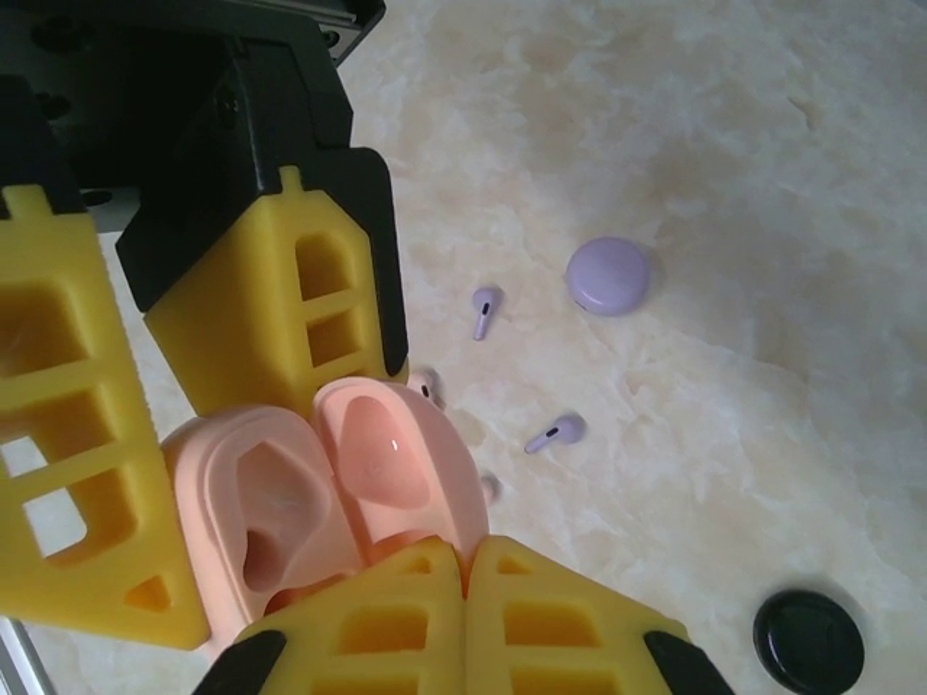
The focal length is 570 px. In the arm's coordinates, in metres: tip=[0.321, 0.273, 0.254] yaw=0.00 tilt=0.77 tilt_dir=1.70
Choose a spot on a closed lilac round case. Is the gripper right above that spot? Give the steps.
Closed lilac round case: at (607, 277)
Spot straight below the gripper: (518, 547)
Error right in the image ≈ 0.059 m
Error up in the image ≈ 0.152 m
Image right, in the arm's axes = (cos(yaw), sin(yaw)) = (cos(0.00), sin(0.00)) = (1.000, 0.000)
Image up, in the arm's axes = (-sin(yaw), cos(yaw)) = (0.000, 1.000)
Move = error right × image right + error up × image up = 0.059 × (1.000, 0.000) + 0.152 × (0.000, 1.000) = (0.059, 0.152) m
Target = tip + move = (0.321, 0.273) + (0.059, 0.152) = (0.380, 0.425) m
Distance to move = √(0.059² + 0.152²) = 0.163 m
Lined up (within 0.02 m)? 0.163 ≥ 0.02, so no
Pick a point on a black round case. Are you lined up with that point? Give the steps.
Black round case: at (808, 639)
Spot straight below the gripper: (518, 547)
Error right in the image ≈ 0.142 m
Error up in the image ≈ -0.044 m
Image right, in the arm's axes = (cos(yaw), sin(yaw)) = (cos(0.00), sin(0.00)) = (1.000, 0.000)
Image up, in the arm's axes = (-sin(yaw), cos(yaw)) = (0.000, 1.000)
Move = error right × image right + error up × image up = 0.142 × (1.000, 0.000) + (-0.044) × (0.000, 1.000) = (0.142, -0.044) m
Target = tip + move = (0.321, 0.273) + (0.142, -0.044) = (0.463, 0.229) m
Distance to move = √(0.142² + (-0.044)²) = 0.149 m
Lined up (within 0.02 m)? 0.149 ≥ 0.02, so no
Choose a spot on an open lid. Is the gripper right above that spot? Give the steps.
Open lid: at (391, 458)
Spot straight below the gripper: (518, 547)
Error right in the image ≈ -0.010 m
Error up in the image ≈ 0.016 m
Image right, in the arm's axes = (cos(yaw), sin(yaw)) = (cos(0.00), sin(0.00)) = (1.000, 0.000)
Image up, in the arm's axes = (-sin(yaw), cos(yaw)) = (0.000, 1.000)
Move = error right × image right + error up × image up = -0.010 × (1.000, 0.000) + 0.016 × (0.000, 1.000) = (-0.010, 0.016) m
Target = tip + move = (0.321, 0.273) + (-0.010, 0.016) = (0.311, 0.289) m
Distance to move = √((-0.010)² + 0.016²) = 0.019 m
Lined up (within 0.02 m)? 0.019 < 0.02, so yes
